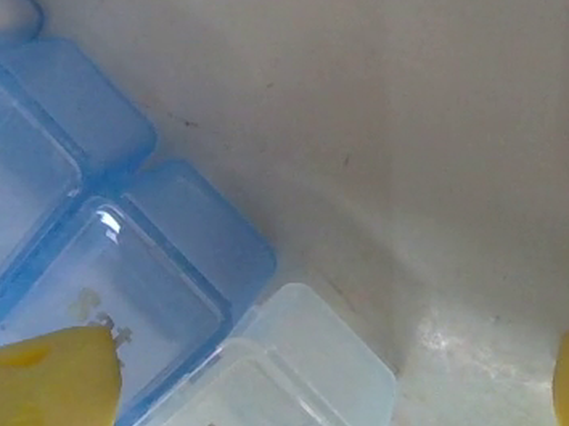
- lateral/vertical alignment correction for the blue containers at [58, 209]
Use m.
- 0.042 m to the left and 0.020 m up
- Find the distance between the blue containers at [58, 209] and the camera. Use m.
- 0.094 m
